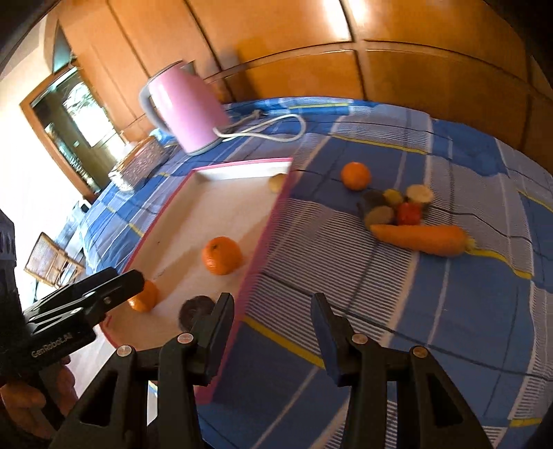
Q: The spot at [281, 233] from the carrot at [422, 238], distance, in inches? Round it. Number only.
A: 6
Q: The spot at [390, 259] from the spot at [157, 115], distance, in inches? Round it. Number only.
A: 24
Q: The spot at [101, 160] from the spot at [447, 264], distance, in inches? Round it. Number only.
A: 183
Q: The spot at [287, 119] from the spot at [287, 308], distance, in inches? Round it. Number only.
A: 16
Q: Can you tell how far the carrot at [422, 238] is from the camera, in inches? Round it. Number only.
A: 6
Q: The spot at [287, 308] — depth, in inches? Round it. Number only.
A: 7
